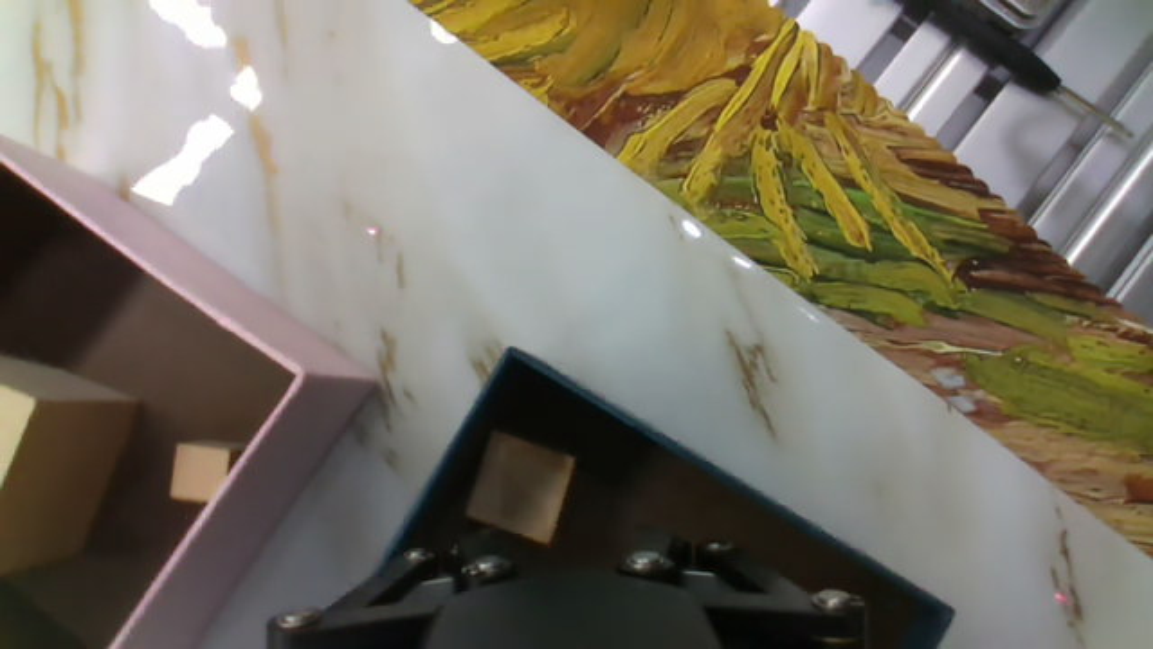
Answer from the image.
Q1. Before I pick it up, is the small pale wooden cube wider than 7 cm? Format: JSON
A1. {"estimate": false}

Q2. Work out how far the small pale wooden cube is from the camera's viewpoint. In cm, please. Format: JSON
A2. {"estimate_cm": 28.4}

Q3. If I drew a straight line from the small pale wooden cube at column 519, row 487 to the yellow-green leaf-patterned strip at column 865, row 199, how long would it be (cm)? Format: JSON
A3. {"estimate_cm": 16.9}

